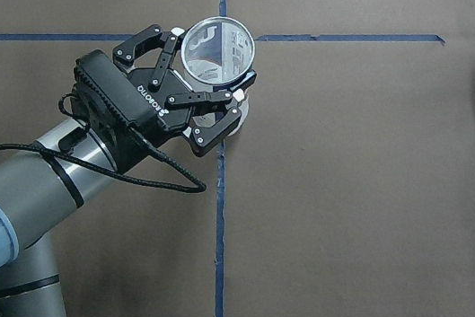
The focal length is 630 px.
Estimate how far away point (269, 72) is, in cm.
88.5
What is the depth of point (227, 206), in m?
0.81
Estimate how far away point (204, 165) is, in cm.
83.1
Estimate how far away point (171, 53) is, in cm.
64.9
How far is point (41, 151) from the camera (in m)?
0.56
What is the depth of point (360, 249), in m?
0.79
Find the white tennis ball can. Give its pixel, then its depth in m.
(216, 50), 0.745 m
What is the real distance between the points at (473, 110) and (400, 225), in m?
0.20
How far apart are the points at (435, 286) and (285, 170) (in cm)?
23.6
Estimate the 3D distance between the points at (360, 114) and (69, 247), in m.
0.42
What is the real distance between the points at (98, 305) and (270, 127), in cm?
31.7
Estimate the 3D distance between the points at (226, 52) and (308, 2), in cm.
22.9
